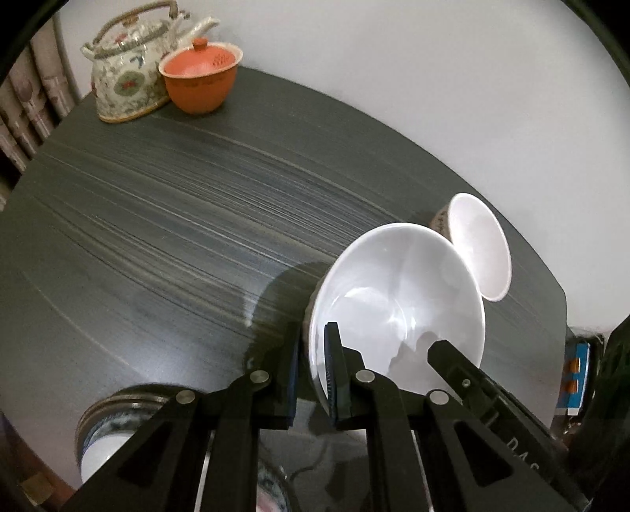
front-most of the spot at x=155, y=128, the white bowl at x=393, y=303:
white bowl at x=393, y=303
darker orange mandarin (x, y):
No darker orange mandarin in view.
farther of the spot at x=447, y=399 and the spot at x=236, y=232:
spot at x=236, y=232
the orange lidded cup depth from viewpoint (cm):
15.6
